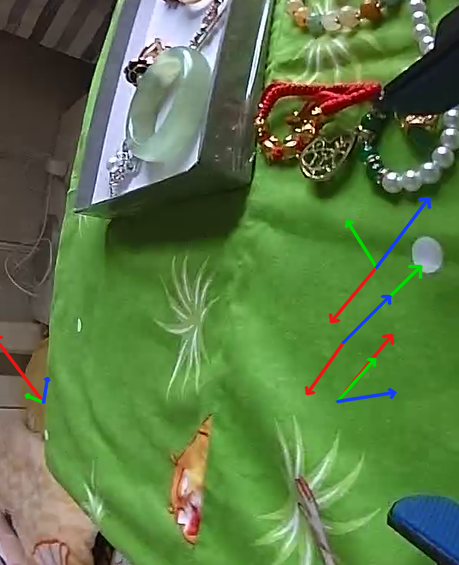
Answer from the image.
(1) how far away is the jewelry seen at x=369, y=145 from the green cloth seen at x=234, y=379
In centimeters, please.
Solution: 11.9 centimeters
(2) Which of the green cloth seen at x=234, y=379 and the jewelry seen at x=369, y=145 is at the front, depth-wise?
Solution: the jewelry
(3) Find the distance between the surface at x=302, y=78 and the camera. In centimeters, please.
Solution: 20.3 centimeters
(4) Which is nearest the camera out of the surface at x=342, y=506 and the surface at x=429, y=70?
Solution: the surface at x=429, y=70
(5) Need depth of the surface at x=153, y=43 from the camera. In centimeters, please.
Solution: 29.6 centimeters
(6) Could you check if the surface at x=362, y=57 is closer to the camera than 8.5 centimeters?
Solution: no
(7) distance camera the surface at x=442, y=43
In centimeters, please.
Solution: 7.7 centimeters
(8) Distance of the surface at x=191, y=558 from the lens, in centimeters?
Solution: 21.7 centimeters
